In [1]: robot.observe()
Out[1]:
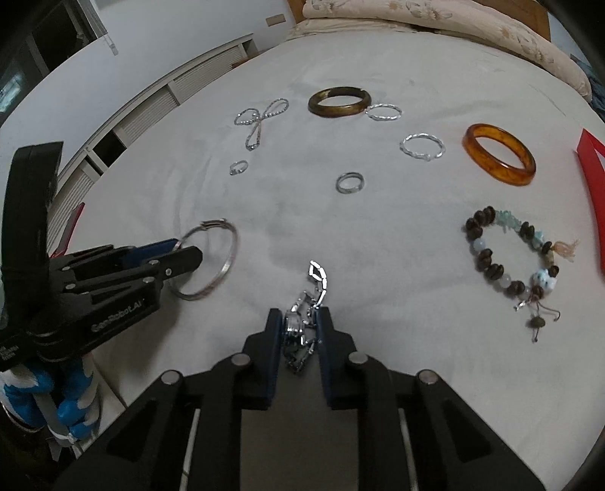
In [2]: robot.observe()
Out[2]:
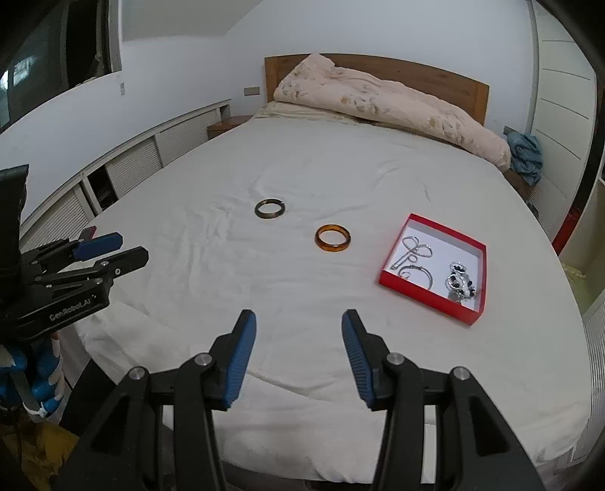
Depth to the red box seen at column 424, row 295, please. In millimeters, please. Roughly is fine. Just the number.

346

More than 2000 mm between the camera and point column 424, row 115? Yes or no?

No

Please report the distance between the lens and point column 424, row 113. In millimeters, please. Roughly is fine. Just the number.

1052

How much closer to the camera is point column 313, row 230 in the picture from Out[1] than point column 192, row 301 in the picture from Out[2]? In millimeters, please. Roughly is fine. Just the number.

237

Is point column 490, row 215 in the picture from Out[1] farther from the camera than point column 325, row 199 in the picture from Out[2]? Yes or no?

No

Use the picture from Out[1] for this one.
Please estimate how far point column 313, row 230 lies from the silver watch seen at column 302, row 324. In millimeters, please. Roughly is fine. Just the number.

62

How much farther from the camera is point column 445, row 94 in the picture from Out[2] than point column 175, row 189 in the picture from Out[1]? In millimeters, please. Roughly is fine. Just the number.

932

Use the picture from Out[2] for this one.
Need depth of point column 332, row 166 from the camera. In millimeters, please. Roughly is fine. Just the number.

769

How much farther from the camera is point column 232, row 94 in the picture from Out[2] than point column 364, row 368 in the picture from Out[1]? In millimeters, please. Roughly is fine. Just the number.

1764

